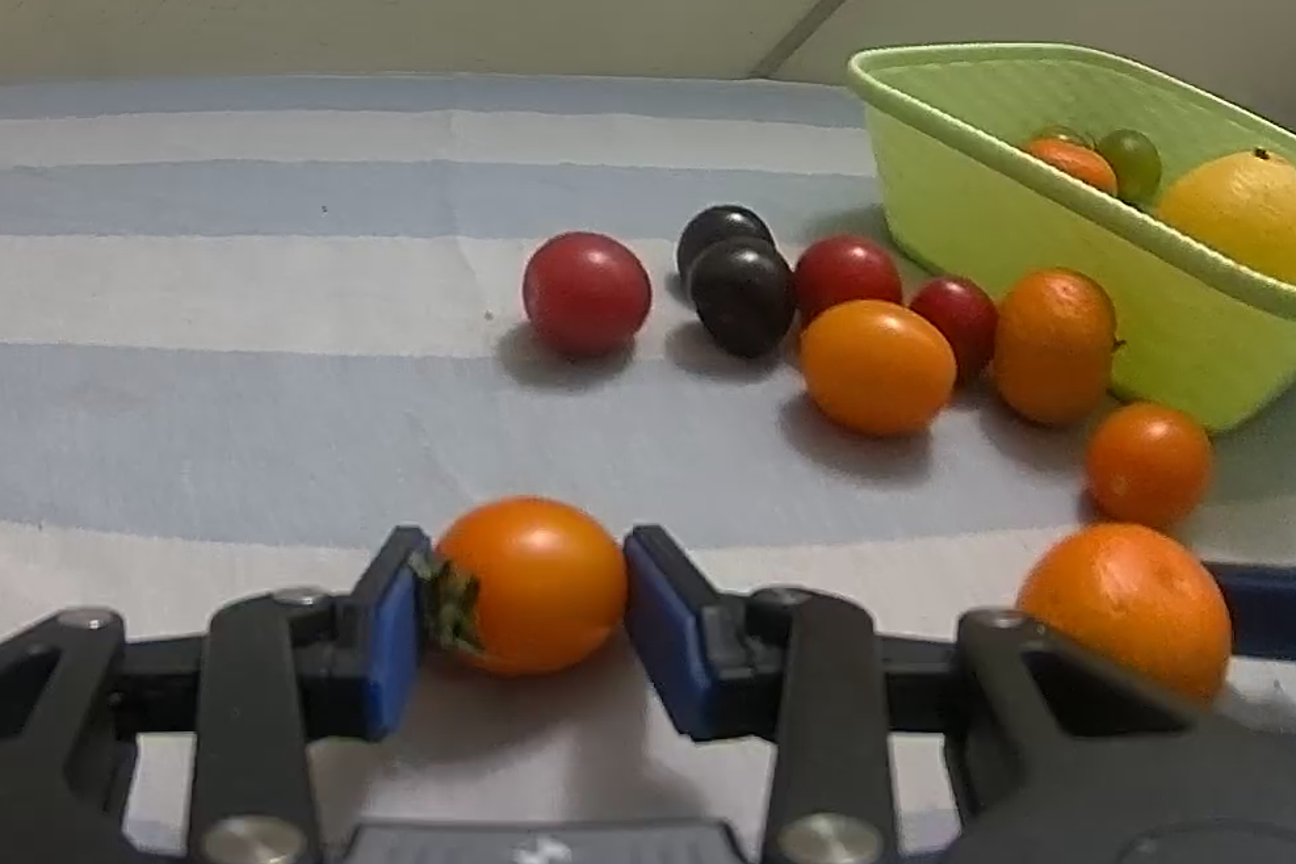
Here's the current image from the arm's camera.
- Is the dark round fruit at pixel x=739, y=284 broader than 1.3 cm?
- yes
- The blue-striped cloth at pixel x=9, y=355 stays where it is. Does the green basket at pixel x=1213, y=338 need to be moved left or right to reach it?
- left
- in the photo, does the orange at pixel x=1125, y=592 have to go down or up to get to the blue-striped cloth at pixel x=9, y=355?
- up
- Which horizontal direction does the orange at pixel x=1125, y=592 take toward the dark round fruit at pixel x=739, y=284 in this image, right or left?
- left
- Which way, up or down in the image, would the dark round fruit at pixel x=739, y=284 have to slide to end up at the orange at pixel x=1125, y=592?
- down
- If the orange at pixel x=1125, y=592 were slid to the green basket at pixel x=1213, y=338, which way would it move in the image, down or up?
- up
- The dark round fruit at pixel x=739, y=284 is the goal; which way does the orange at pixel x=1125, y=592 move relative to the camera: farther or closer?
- farther
